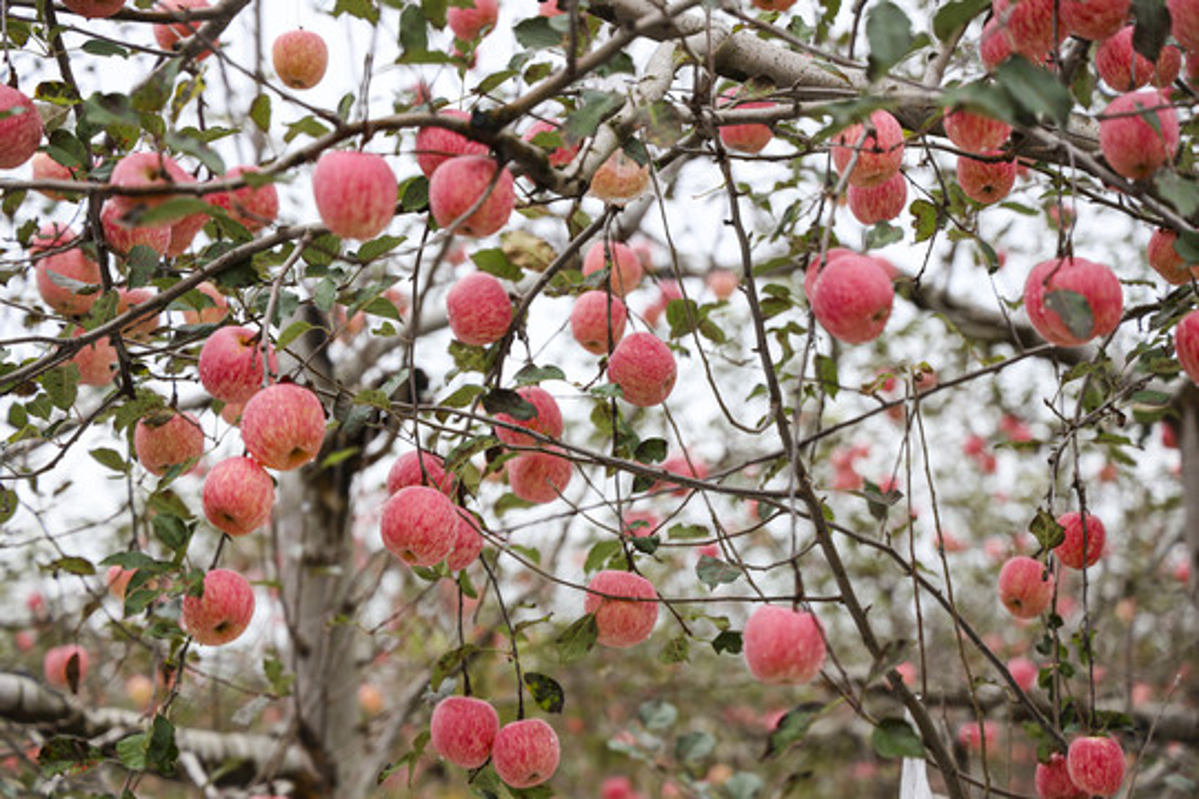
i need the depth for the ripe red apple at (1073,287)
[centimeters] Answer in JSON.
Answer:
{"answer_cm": 121.0}
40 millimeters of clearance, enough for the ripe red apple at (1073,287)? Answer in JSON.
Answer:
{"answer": false}
